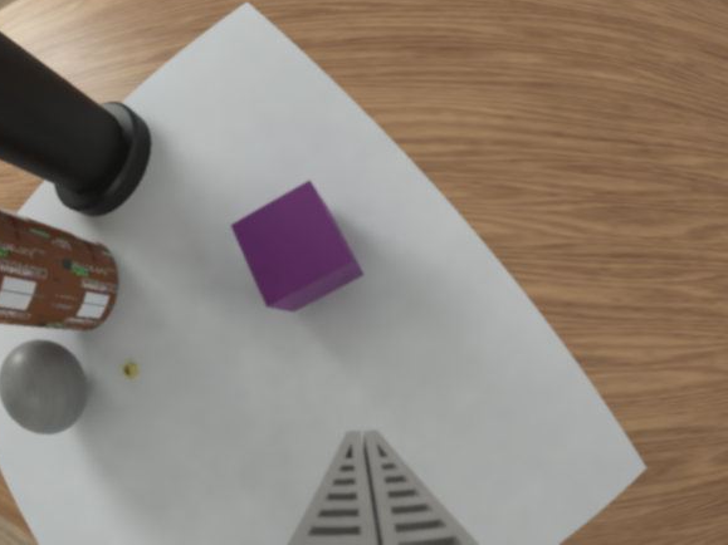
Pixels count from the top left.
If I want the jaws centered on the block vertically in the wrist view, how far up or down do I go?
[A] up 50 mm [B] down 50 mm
[A]

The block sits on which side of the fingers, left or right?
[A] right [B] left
[B]

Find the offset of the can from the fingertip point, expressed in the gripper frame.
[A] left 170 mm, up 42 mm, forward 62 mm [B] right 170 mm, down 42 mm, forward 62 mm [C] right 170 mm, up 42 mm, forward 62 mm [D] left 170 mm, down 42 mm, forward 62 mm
[A]

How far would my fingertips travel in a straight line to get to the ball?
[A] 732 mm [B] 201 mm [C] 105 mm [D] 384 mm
[B]

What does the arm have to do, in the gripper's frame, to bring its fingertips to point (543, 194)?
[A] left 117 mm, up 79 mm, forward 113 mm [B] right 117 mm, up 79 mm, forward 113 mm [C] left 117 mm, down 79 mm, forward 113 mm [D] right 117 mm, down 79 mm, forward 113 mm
[B]

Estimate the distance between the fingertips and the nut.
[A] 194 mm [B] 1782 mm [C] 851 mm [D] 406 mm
[A]

